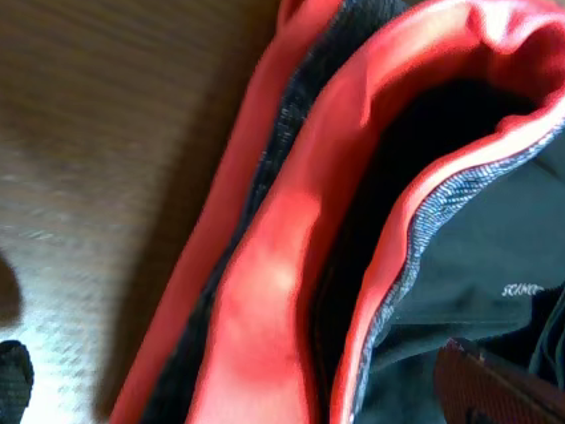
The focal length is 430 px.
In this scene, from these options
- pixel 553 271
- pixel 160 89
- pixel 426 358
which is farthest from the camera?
pixel 553 271

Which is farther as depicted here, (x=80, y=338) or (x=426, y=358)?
(x=426, y=358)

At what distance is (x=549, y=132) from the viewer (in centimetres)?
9.3

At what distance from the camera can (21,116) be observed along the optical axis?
3.43 inches

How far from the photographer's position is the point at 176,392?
0.343 ft

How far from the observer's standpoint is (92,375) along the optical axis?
0.115 metres

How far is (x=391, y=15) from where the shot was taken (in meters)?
0.111

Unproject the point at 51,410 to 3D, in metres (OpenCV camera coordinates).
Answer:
(-0.062, 0.053, 0.110)

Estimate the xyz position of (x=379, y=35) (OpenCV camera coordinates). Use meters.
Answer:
(0.020, -0.037, 0.093)

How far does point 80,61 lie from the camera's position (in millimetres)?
91

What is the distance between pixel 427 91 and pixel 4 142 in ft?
0.324

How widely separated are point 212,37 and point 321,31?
0.028m

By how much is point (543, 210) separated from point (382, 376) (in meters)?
0.110

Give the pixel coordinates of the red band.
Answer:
[270, 289]

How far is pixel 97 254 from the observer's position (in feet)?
0.348

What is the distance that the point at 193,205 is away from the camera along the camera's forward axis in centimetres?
11.9

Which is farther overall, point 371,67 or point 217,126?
point 217,126

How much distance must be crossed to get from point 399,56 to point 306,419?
9.1 centimetres
